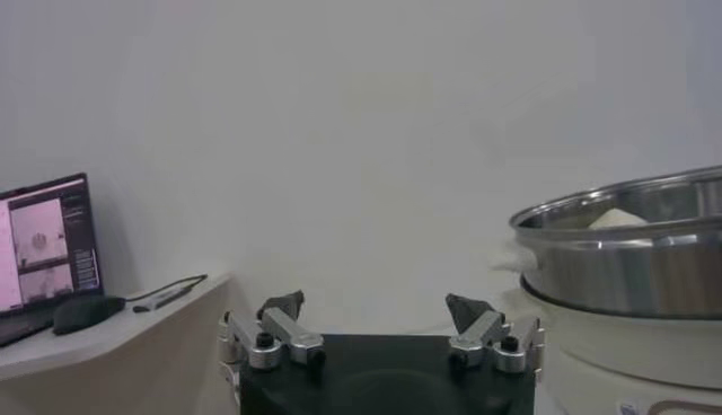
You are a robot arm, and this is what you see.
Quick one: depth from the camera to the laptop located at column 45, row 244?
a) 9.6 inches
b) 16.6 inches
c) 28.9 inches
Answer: c
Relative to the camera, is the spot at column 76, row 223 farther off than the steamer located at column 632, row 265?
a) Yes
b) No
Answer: a
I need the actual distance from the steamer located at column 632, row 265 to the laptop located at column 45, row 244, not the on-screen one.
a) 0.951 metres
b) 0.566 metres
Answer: a
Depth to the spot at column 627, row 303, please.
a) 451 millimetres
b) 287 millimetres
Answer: b
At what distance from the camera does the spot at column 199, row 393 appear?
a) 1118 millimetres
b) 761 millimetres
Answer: b
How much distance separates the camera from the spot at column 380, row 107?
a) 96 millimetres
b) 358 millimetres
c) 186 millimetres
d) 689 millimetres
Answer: d
